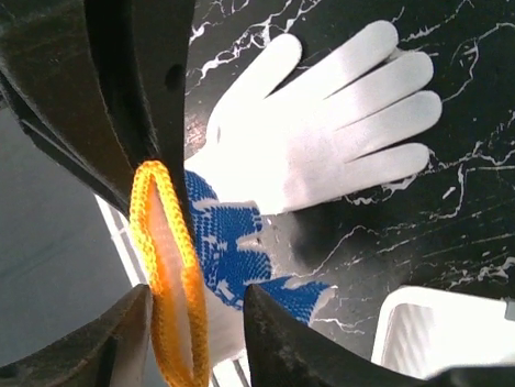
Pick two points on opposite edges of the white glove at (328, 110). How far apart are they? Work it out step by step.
True span: about 18.8 cm
Opposite edges: (202, 148), (428, 81)
Apparent span = sqrt((428 - 202)^2 + (148 - 81)^2) = 236 px
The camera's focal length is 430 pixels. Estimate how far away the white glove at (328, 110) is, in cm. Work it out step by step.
Distance = focal length * true span / apparent span = 430 * 18.8 / 236 = 34.3 cm
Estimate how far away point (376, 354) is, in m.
0.275
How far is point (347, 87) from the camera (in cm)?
34.1
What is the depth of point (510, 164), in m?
0.304
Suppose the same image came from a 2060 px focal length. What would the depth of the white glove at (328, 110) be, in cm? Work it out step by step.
Distance = focal length * true span / apparent span = 2060 * 18.8 / 236 = 164.1 cm
